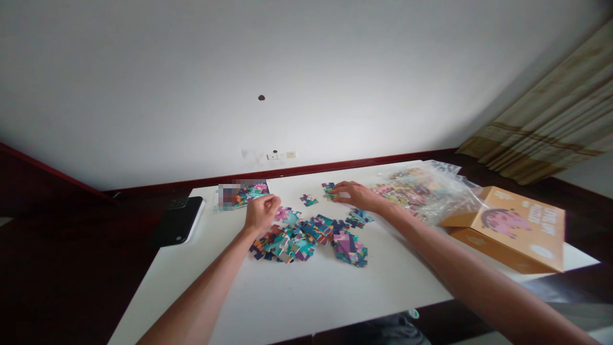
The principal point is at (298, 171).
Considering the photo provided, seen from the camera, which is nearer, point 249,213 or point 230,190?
point 249,213

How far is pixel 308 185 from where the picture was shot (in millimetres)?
519

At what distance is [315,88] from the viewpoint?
117.7 cm

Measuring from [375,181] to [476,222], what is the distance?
0.24 metres

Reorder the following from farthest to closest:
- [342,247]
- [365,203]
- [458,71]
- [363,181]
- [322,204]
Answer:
[458,71] → [363,181] → [322,204] → [365,203] → [342,247]

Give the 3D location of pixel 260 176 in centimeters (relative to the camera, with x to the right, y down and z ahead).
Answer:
(-37.8, 6.0, 147.4)

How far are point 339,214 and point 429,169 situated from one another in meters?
0.32

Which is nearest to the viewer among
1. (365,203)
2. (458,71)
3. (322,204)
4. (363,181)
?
(365,203)

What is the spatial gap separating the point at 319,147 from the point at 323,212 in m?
1.15

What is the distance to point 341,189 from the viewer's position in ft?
1.40

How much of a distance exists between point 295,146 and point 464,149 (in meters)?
2.00

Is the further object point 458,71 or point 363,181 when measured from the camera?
point 458,71

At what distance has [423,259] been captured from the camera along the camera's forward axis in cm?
29.7

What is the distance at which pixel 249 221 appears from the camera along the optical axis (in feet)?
1.15

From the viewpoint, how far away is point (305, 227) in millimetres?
365

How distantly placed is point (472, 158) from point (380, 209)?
2.35m

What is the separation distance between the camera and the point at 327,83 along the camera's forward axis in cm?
116.8

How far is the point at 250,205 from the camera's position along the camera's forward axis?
0.36 meters

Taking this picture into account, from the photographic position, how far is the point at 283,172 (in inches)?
58.27

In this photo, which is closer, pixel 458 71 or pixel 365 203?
pixel 365 203

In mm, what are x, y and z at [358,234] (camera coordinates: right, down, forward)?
(146, 201, 361)

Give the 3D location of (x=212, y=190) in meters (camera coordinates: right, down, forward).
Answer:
(-0.299, 0.087, 0.513)

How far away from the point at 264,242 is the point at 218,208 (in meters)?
0.21
